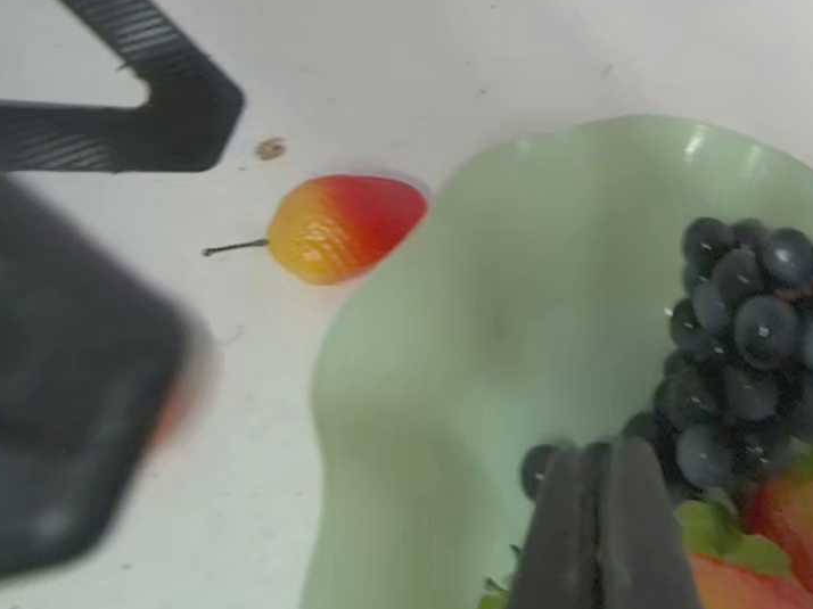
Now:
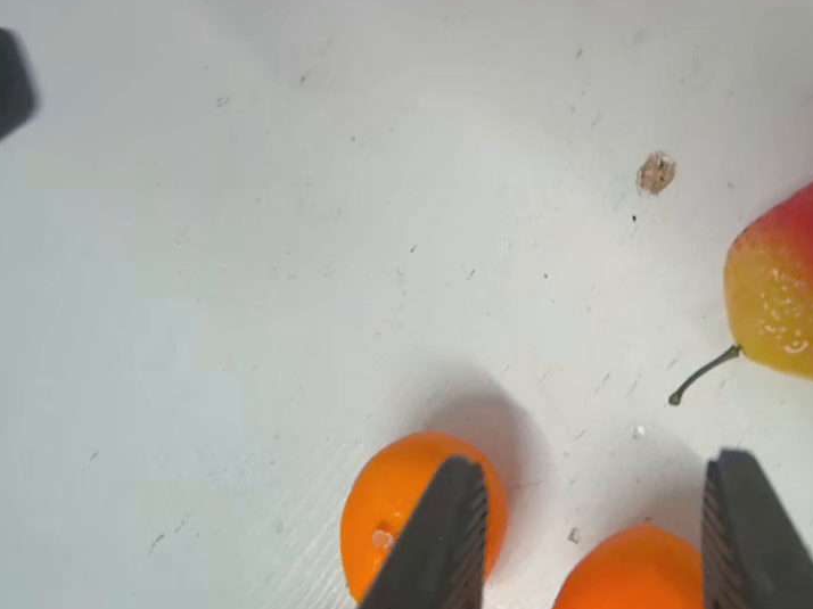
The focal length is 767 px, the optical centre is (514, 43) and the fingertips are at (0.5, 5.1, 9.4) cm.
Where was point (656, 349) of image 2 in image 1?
[213, 226]
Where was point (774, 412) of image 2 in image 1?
[266, 286]
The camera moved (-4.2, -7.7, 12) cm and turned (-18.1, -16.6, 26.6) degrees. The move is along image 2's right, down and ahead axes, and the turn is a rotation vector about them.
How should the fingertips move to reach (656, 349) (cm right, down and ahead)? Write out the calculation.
Match in image 1: (213, 226)
Lens distortion: small
Without the rotation = (213, 226) rotated by (18.1, 16.6, -26.6) degrees = (499, 39)
Parallax in y = 39 - 349 = -310 px
Pixels from centre = 39 - 43 = -4 px
Depth = (focal length · move down - pixels from centre · move ahead) / parallax = (767 · (-7.7) - (-4) · 12) / (-310) = (-5905.9 - (-48)) / (-310) = -5857.9 / (-310) = 18.9 cm
Right of the camera ≈ 3.5 cm
Down from the camera ≈ 7.0 cm
Offset = (right, down, depth) - fingertips = (3.5, 7.0, 18.9) - (0.5, 5.1, 9.4) = (3.0, 1.9, 9.5) cm
Is that point where the fingertips would close? no
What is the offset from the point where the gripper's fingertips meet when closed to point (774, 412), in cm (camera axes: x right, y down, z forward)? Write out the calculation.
Match in image 1: (266, 286)
Lens distortion: small
Without the rotation = (266, 286) rotated by (18.1, 16.6, -26.6) degrees = (566, 67)
Parallax in y = 67 - 412 = -345 px
Pixels from centre = 67 - 43 = 24 px
Depth = (focal length · move down - pixels from centre · move ahead) / parallax = (767 · (-7.7) - 24 · 12) / (-345) = (-5905.9 - 288) / (-345) = -6193.9 / (-345) = 18.0 cm
Right of the camera ≈ 6.1 cm
Down from the camera ≈ 8.1 cm
Offset = (right, down, depth) - fingertips = (6.1, 8.1, 18.0) - (0.5, 5.1, 9.4) = (5.6, 3.0, 8.6) cm
Is that point where the fingertips would close? no
